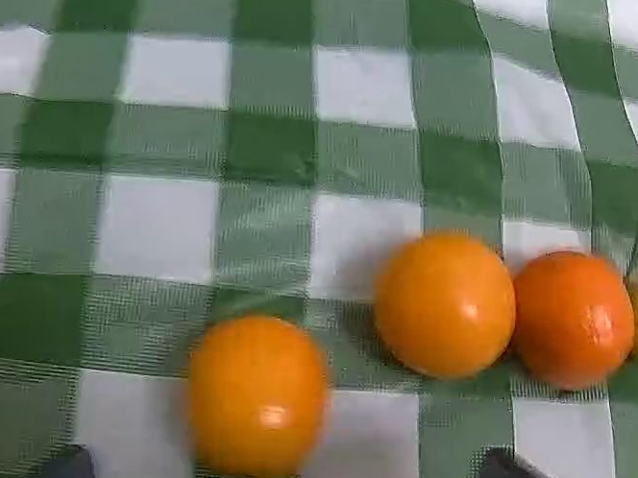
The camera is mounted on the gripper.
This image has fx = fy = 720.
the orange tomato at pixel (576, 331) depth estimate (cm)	18
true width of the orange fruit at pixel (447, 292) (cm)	4
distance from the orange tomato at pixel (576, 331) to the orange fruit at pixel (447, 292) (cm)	4
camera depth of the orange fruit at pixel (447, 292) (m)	0.18
